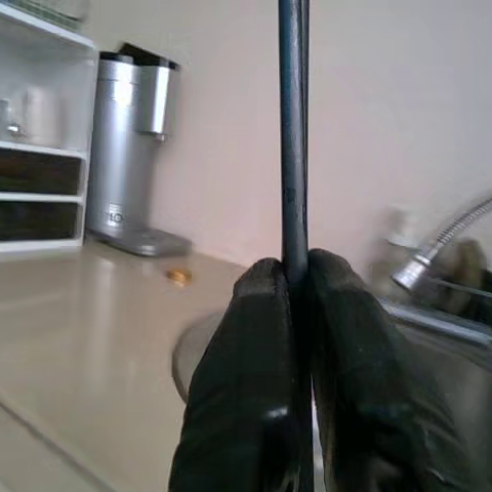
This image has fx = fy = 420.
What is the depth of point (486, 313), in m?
0.580
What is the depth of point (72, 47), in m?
0.750
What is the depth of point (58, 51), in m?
0.776
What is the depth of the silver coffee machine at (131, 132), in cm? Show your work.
True size ≈ 41.1 cm
Edges: (126, 47), (140, 254)
Size in pixels = √((140 - 126)² + (254 - 47)²) = 207 px
Depth = focal length × true size / size in pixels = 420 × 41.1 / 207 = 83.4 cm
